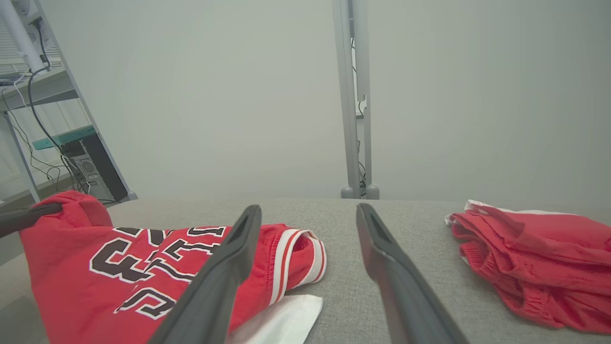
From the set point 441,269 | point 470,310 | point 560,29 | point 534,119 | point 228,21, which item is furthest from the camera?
point 228,21

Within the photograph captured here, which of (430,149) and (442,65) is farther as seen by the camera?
(430,149)

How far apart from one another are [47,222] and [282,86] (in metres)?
0.551

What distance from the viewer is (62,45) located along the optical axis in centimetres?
75.7

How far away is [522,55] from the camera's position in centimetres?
48.5

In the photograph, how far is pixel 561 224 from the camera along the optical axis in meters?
0.232

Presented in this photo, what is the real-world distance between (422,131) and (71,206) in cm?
69.5

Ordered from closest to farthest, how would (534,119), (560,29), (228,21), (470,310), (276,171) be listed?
(470,310), (560,29), (534,119), (228,21), (276,171)

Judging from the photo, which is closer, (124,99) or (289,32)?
(289,32)

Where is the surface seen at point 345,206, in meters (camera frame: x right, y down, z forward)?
(0.071, 0.062, 0.408)

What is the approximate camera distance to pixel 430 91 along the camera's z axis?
22.53 inches

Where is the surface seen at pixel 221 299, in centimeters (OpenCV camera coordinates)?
(-2.4, 3.7, 6.7)

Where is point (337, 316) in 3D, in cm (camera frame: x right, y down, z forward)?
(2.9, 13.1, 21.1)

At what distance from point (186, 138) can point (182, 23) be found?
34.4cm

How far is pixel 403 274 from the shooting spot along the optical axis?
2.80 inches

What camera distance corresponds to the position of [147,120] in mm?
808

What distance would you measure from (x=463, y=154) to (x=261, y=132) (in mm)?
562

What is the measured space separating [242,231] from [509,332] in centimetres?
22.6

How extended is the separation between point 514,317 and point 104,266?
0.383 metres

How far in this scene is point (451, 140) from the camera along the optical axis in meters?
0.599

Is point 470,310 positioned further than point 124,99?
No

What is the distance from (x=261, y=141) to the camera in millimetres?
739

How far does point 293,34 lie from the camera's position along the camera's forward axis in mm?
600
